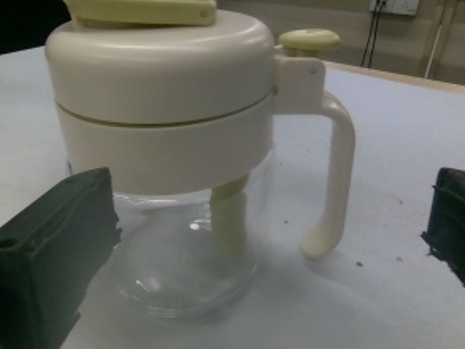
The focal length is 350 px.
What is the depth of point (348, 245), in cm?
18.9
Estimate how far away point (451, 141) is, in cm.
28.7
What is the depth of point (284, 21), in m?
1.522
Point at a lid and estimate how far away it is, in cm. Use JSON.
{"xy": [146, 67], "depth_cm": 9.4}
